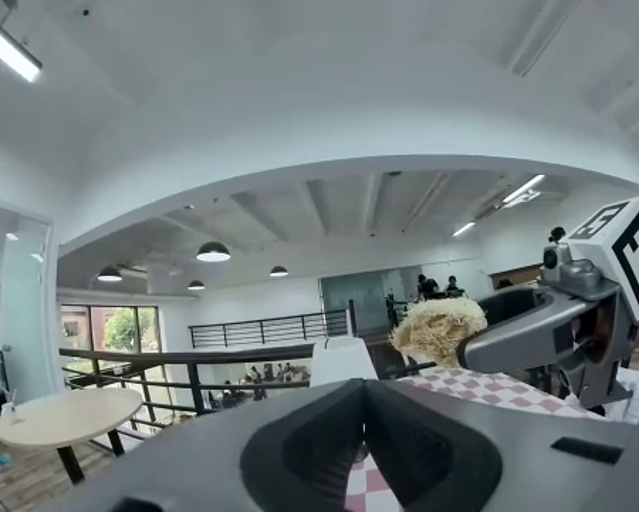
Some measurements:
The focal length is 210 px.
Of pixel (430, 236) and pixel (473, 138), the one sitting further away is pixel (430, 236).
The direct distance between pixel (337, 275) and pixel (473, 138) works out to 18.3 ft.
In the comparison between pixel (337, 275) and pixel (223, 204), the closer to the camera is pixel (223, 204).
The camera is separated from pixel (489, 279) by 19.3 ft.
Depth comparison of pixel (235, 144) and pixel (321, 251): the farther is pixel (321, 251).
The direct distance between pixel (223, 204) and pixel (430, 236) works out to 19.7 ft.
